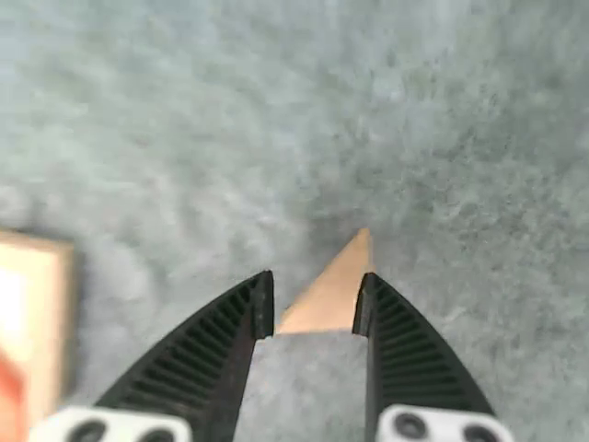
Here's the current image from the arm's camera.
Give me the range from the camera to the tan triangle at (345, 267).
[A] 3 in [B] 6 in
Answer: B
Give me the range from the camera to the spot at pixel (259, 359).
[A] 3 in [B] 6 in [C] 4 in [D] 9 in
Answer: B
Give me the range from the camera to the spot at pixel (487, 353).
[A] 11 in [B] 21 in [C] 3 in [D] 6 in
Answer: D
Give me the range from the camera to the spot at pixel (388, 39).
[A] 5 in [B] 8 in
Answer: A
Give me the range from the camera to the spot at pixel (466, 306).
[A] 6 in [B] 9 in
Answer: A
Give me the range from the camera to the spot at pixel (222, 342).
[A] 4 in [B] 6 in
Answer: A
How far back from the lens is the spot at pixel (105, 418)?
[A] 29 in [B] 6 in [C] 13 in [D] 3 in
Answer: D
